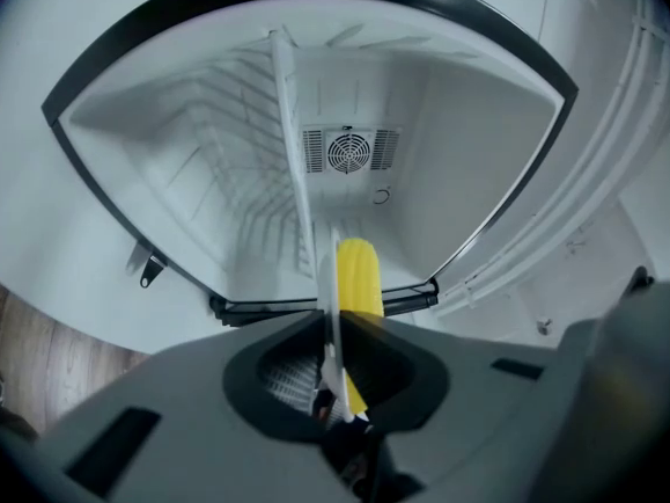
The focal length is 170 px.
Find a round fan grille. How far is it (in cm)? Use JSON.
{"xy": [350, 151], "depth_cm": 30.7}
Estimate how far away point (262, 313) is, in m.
0.308
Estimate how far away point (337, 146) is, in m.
0.297
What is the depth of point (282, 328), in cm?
7.7
